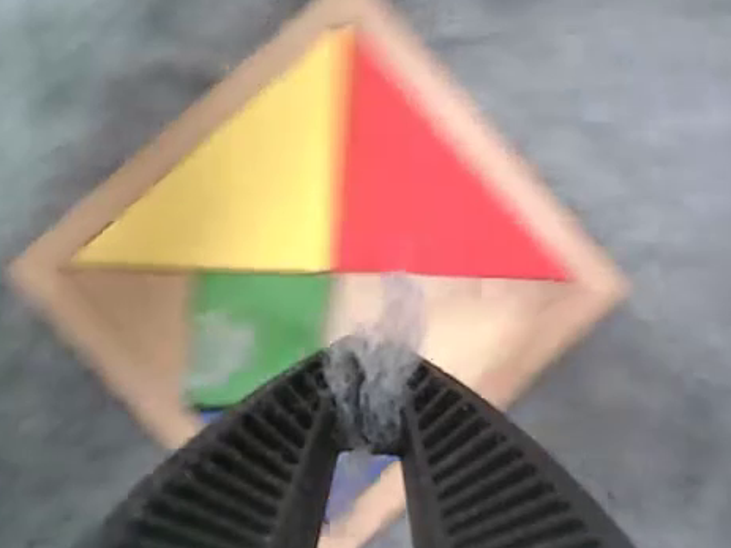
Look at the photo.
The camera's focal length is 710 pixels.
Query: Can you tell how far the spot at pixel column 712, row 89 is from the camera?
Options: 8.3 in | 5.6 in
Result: 8.3 in
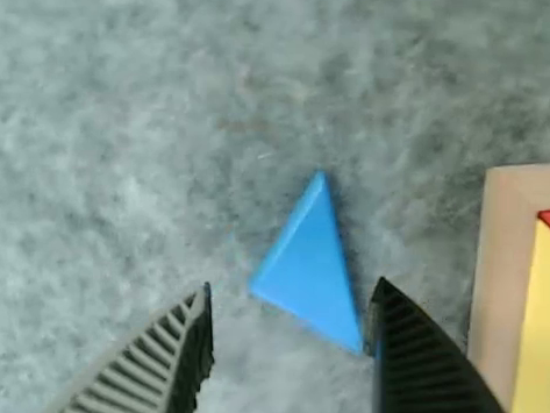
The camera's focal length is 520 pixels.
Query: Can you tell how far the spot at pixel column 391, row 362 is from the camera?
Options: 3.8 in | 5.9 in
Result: 3.8 in
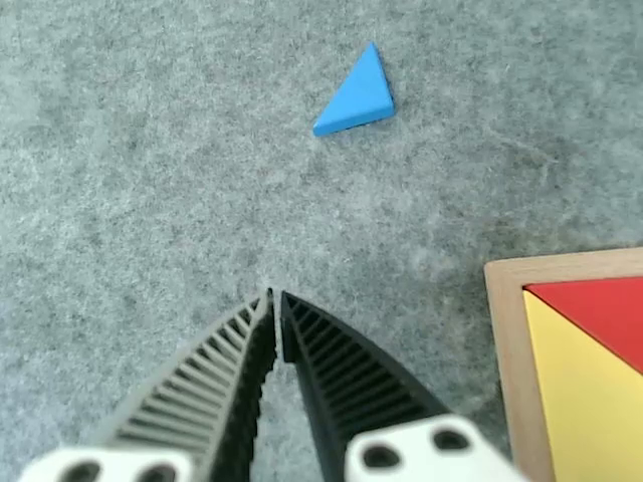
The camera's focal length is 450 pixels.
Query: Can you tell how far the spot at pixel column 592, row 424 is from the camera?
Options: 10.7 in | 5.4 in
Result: 5.4 in
